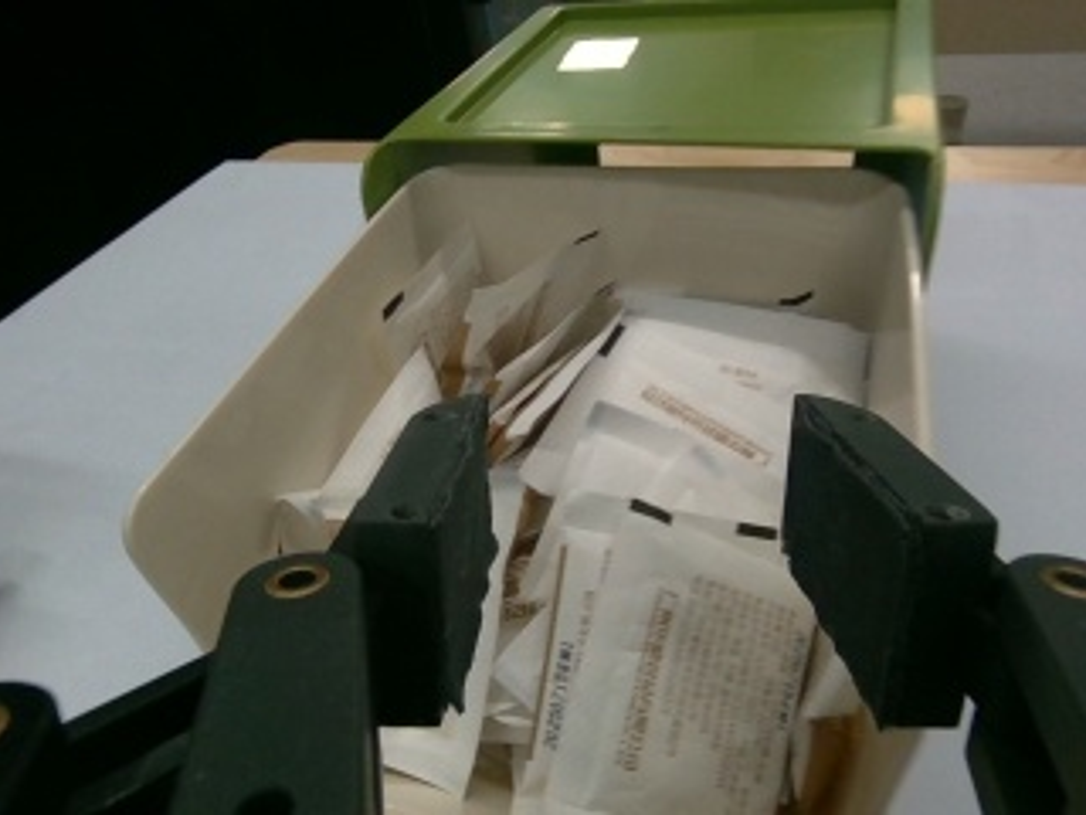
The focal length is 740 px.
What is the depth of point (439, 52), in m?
1.330
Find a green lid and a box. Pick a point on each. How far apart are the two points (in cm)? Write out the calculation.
Green lid: pixel (761, 73), depth: about 20.8 cm
Box: pixel (758, 236), depth: about 19.4 cm
Difference in the image plane: about 5.0 cm
Depth difference = 20.8 - 19.4 = 1.4 cm
Distance = sqrt(difference in the image plane^2 + depth difference^2) = sqrt(5.0^2 + 1.4^2) = 5.2 cm
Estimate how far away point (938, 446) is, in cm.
26.3
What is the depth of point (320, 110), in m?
1.311
